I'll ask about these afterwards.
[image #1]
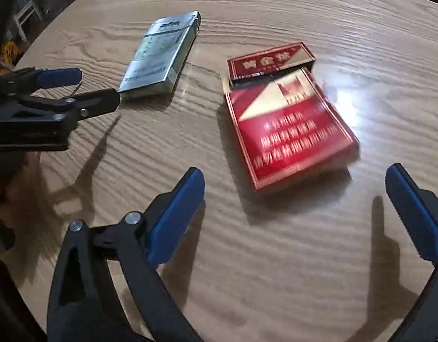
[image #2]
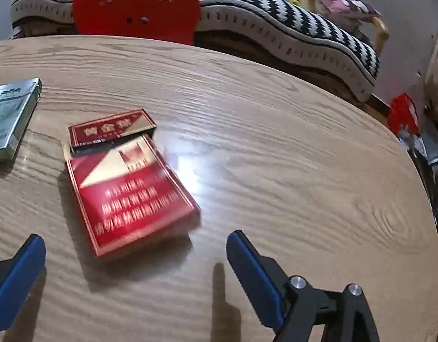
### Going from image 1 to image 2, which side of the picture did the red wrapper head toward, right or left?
Left

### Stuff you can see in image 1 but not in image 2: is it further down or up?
Down

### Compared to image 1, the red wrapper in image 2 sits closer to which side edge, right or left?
Left

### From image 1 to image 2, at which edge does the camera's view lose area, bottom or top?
Bottom

